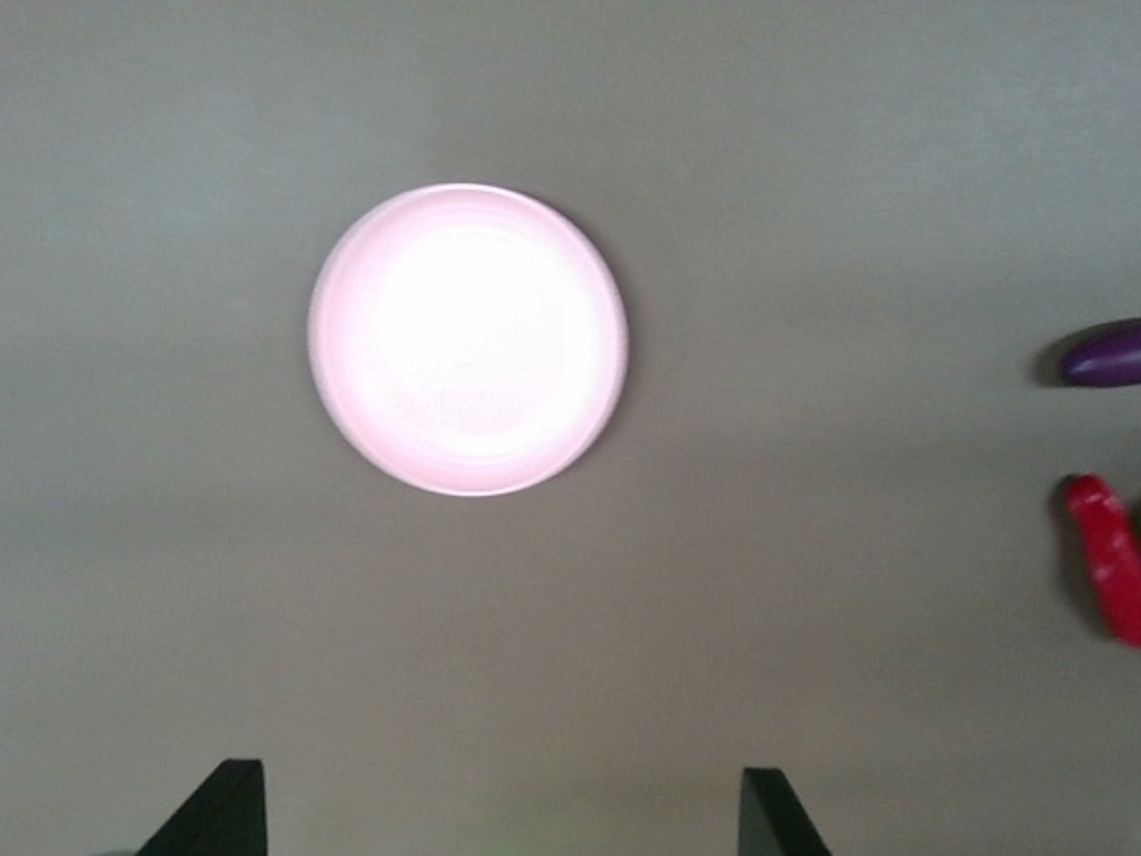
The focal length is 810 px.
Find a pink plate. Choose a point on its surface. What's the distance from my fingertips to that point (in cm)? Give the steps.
Where the fingertips would meet: at (503, 814), depth ≈ 16.4 cm
Pink plate: at (467, 328), depth ≈ 53.1 cm
Ahead = object depth - fingertip depth = 53.1 - 16.4 = 36.7 cm
Right of the fingertips ≈ -4.7 cm
Down from the fingertips ≈ -18.1 cm
Distance = sqrt(ahead^2 + right^2 + down^2) = sqrt(36.7^2 + (-4.7)^2 + (-18.1)^2) = 41.2 cm
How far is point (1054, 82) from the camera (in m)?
0.470
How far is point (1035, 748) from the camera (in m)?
0.619
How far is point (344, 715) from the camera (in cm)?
64.3
